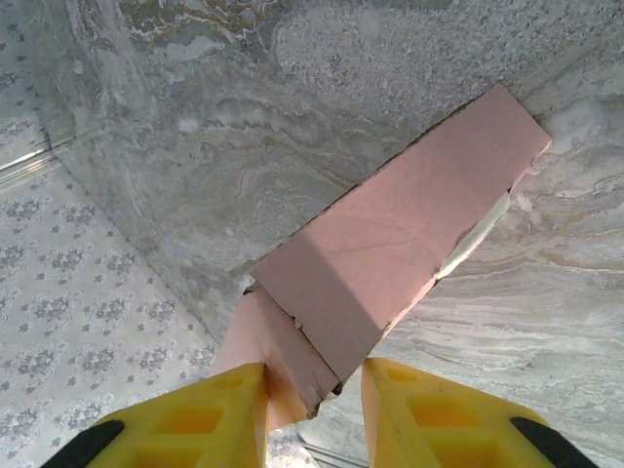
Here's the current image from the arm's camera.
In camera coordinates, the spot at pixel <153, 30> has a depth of 27.4 cm.
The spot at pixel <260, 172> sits 29.1 cm from the camera.
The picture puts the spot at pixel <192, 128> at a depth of 31.8 cm.
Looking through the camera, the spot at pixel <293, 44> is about 20.2 cm away.
